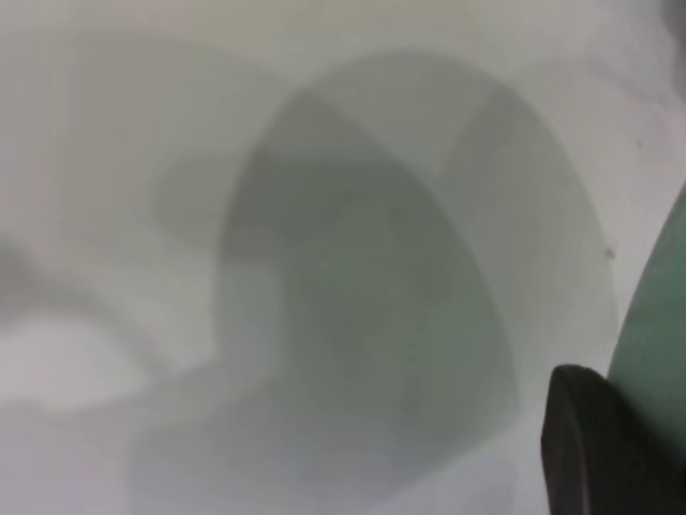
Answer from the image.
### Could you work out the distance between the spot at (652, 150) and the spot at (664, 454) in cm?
26.8 centimeters

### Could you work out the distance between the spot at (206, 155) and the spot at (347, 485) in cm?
10.1 centimeters

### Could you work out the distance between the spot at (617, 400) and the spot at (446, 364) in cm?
10.8 centimeters

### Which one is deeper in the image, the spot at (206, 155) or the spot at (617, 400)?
the spot at (206, 155)

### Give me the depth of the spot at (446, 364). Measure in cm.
21.9 centimeters

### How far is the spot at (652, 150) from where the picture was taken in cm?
32.9 centimeters

